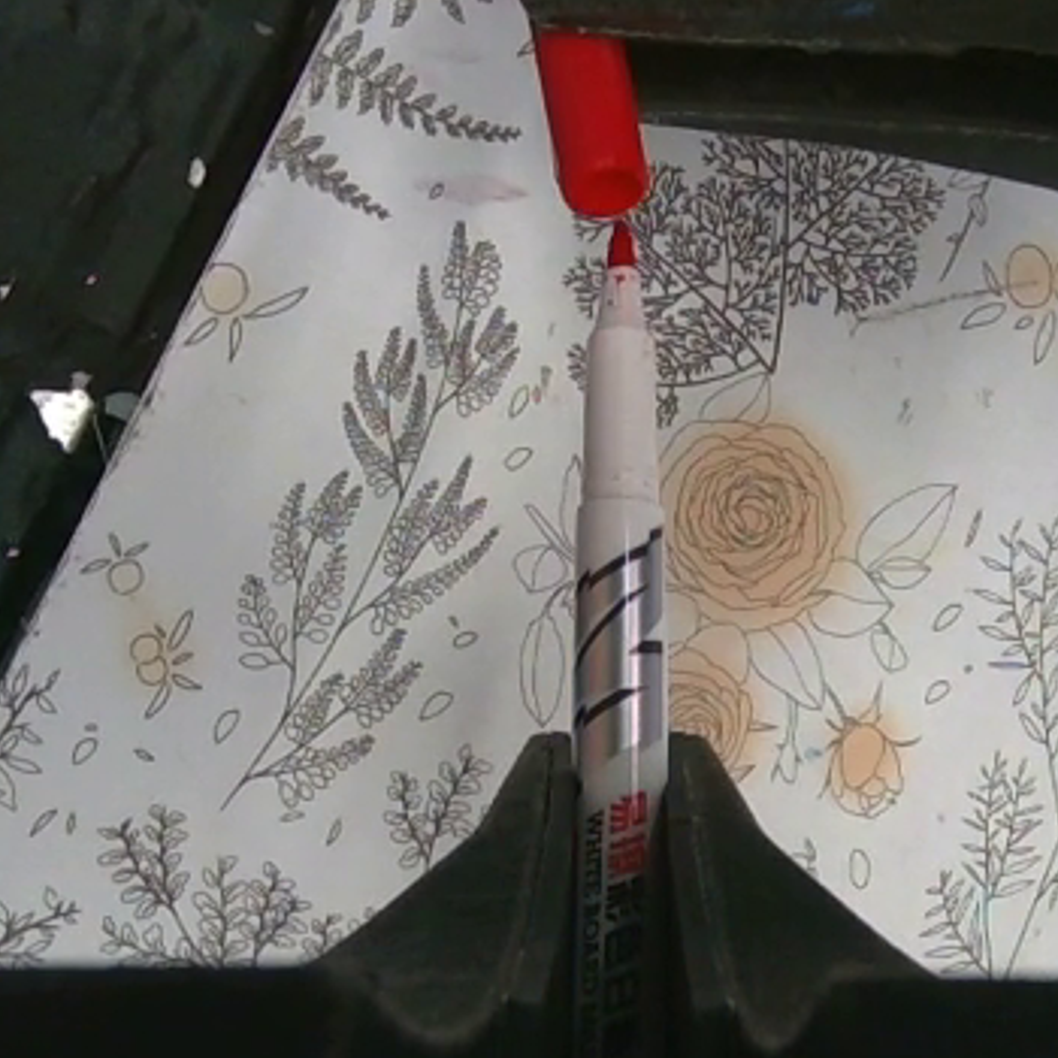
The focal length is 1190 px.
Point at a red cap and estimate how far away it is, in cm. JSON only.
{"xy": [581, 68], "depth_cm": 14.3}
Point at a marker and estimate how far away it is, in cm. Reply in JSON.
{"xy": [621, 518], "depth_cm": 12.8}
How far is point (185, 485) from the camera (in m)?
0.203
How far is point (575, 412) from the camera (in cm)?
21.9
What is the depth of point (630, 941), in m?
0.109
